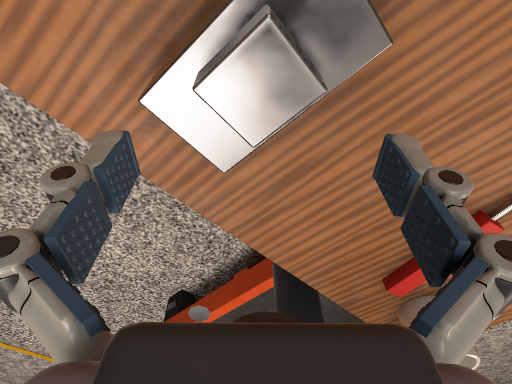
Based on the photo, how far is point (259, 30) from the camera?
163 millimetres

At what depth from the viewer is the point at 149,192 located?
4.654 ft

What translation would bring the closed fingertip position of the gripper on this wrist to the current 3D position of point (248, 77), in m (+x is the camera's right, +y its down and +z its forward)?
(-0.005, -0.048, 0.039)

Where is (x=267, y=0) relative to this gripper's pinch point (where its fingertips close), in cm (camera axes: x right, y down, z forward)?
(0.6, -9.2, 4.0)

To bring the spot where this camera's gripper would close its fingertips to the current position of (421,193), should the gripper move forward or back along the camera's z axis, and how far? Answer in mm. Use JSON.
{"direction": "back", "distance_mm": 34}

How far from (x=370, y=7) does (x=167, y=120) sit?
147mm

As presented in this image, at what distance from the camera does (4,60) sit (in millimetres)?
240

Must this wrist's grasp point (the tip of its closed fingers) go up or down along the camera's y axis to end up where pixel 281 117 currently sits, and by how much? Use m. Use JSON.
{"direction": "up", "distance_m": 0.029}

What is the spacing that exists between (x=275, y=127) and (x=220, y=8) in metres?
0.077

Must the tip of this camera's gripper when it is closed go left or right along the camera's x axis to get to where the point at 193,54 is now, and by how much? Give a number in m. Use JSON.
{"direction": "left", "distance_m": 0.040}

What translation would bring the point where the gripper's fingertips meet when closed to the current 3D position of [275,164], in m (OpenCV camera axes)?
(0.018, -0.009, 0.166)

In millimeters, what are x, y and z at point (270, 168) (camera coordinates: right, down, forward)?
(14, -23, 308)

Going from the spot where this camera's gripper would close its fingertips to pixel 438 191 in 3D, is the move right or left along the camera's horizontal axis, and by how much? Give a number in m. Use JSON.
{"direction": "right", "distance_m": 0.060}

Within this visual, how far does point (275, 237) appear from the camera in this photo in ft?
1.217

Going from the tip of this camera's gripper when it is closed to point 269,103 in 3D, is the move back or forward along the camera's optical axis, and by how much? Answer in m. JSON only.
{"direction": "forward", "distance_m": 0.050}

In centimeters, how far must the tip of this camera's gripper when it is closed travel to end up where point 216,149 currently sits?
10.7

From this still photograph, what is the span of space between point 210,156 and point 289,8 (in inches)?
4.51

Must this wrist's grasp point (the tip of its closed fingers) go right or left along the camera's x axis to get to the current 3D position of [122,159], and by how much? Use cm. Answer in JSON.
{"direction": "left", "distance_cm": 5.3}

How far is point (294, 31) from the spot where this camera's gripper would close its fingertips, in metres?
0.097

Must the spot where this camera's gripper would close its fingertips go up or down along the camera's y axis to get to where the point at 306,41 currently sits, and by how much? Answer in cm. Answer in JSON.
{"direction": "up", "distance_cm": 7.5}
